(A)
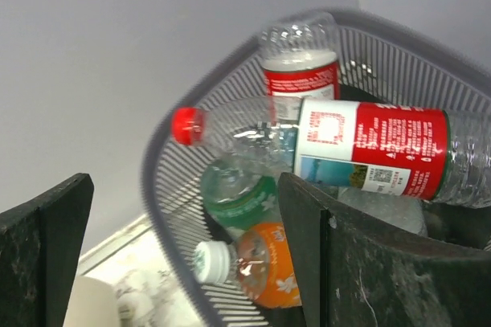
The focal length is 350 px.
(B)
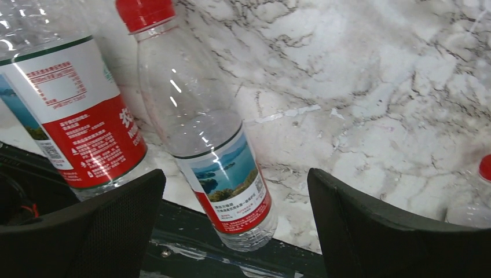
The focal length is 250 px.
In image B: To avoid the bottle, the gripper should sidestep right.
